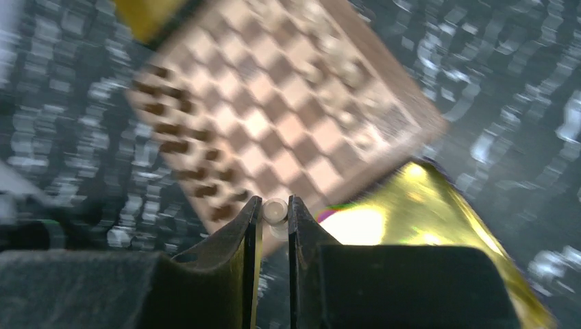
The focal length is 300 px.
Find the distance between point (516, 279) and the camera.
256 mm.
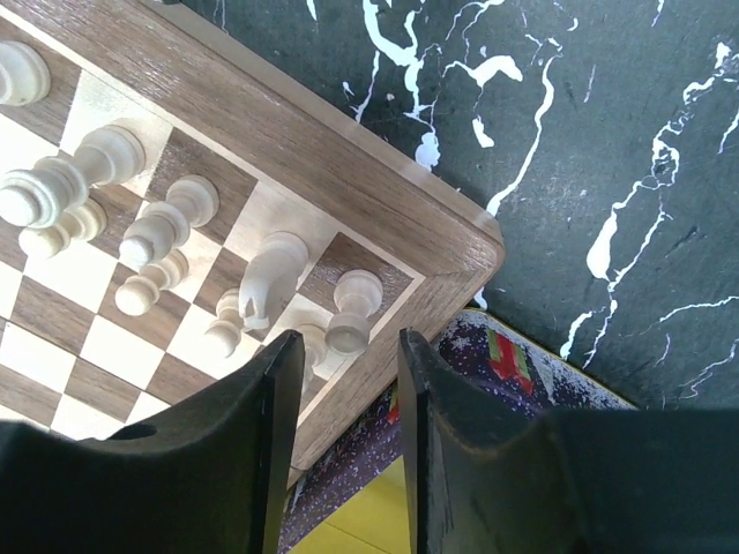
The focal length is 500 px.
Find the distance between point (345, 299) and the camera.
174 mm.
